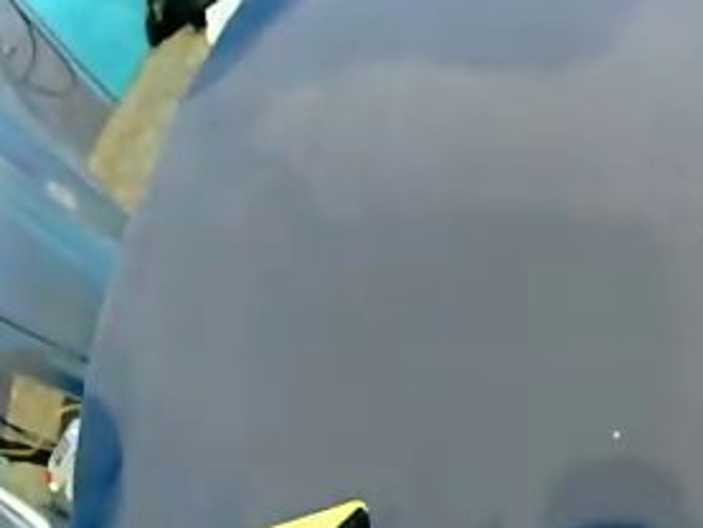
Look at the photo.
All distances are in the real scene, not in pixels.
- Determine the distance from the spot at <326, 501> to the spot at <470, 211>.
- 7.1 inches
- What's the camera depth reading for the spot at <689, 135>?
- 10.3 inches
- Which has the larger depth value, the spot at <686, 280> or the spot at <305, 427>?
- the spot at <305, 427>
